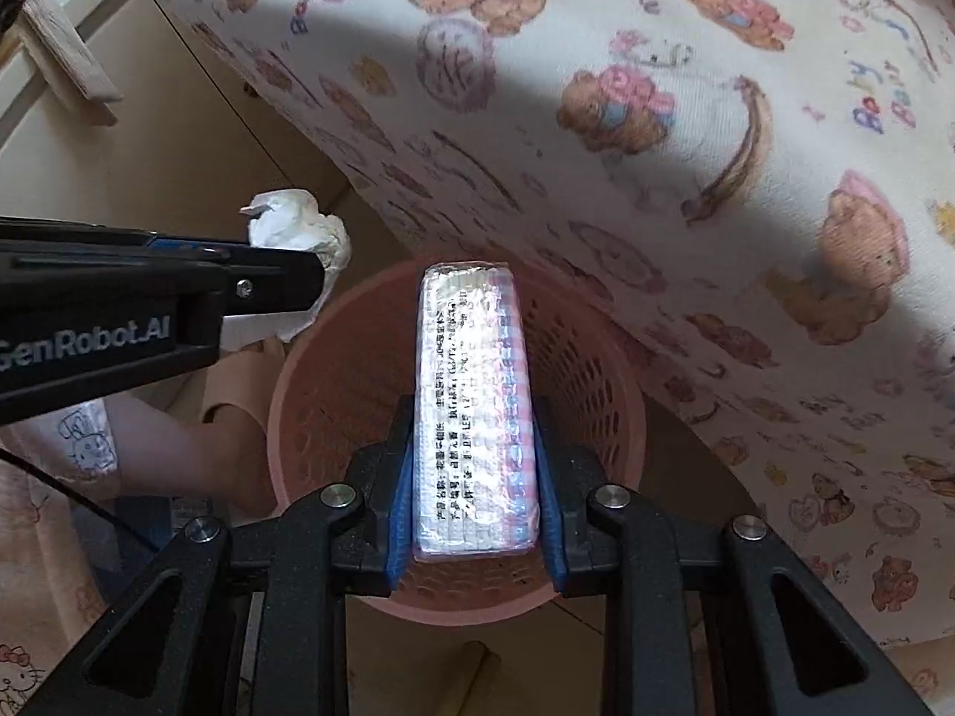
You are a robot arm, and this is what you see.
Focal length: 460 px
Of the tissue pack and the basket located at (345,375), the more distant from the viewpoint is the basket.
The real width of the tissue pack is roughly 2.6 cm.
